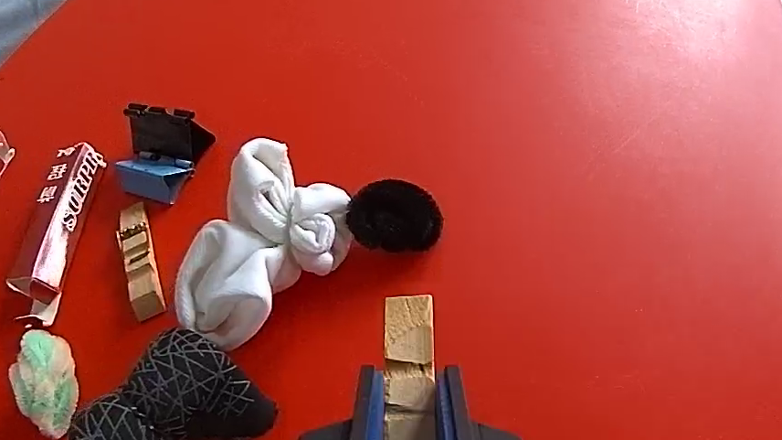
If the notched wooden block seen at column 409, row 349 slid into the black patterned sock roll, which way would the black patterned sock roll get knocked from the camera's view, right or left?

left

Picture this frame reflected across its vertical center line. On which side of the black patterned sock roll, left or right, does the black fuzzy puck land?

left

